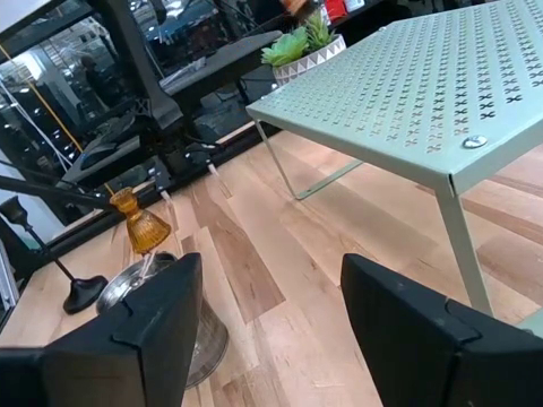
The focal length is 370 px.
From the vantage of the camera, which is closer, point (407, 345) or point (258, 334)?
point (407, 345)

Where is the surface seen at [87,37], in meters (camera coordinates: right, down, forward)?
(-1.622, -1.464, 3.120)

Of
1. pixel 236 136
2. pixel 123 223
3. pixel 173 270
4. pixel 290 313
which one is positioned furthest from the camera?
pixel 236 136

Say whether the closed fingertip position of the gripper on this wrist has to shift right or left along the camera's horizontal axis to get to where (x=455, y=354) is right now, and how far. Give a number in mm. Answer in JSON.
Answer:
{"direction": "right", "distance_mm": 30}

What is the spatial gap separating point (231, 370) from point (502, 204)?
271 millimetres

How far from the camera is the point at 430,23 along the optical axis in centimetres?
40.2

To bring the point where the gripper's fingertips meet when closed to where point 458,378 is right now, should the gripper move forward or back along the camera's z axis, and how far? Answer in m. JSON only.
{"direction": "back", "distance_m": 0.046}

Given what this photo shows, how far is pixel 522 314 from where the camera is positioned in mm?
251

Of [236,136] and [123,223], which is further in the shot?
[236,136]

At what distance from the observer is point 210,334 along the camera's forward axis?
326 mm

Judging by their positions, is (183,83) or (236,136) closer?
(236,136)

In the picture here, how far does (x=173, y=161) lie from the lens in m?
0.74

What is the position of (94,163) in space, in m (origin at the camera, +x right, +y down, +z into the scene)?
(-0.524, -0.119, 1.055)

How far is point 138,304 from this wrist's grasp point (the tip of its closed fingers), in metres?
0.05

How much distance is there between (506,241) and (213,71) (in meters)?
0.97

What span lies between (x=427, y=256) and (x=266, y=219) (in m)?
0.21

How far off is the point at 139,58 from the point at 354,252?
19.38 inches

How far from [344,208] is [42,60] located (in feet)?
11.65

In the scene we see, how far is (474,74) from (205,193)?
1.613 feet

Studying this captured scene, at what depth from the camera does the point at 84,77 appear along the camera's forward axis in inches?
125.01

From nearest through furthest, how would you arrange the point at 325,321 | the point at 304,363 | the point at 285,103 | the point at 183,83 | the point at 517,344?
the point at 517,344
the point at 304,363
the point at 325,321
the point at 285,103
the point at 183,83

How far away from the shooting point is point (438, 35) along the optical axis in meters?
0.35

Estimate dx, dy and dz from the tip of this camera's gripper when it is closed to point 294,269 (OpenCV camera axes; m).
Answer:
(0.023, 0.048, 0.270)

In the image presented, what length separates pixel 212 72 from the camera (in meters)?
1.10

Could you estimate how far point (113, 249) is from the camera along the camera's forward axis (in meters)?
0.63

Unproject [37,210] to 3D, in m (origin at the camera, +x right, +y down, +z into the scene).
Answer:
(-1.922, 0.060, 2.880)

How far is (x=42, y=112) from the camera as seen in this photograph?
3.11 m
